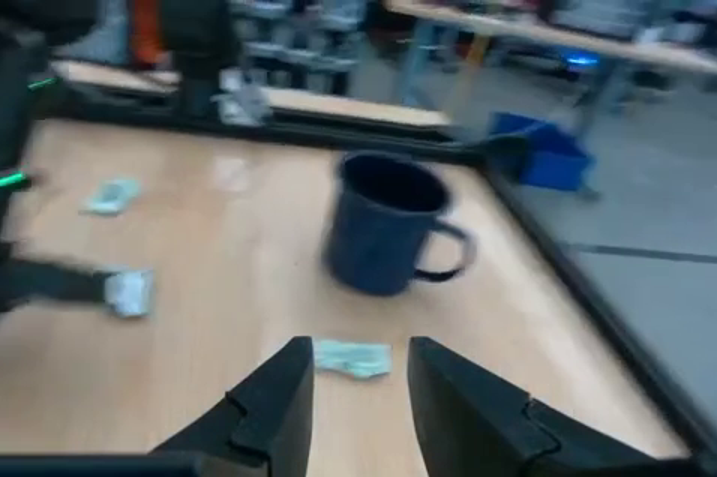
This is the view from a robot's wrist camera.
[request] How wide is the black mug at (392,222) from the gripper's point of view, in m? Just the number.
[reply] 0.113
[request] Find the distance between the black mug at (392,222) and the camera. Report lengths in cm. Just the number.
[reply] 36.1
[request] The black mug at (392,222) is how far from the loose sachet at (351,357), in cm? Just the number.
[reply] 10.4
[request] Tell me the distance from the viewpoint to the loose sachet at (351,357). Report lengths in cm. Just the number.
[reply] 34.8
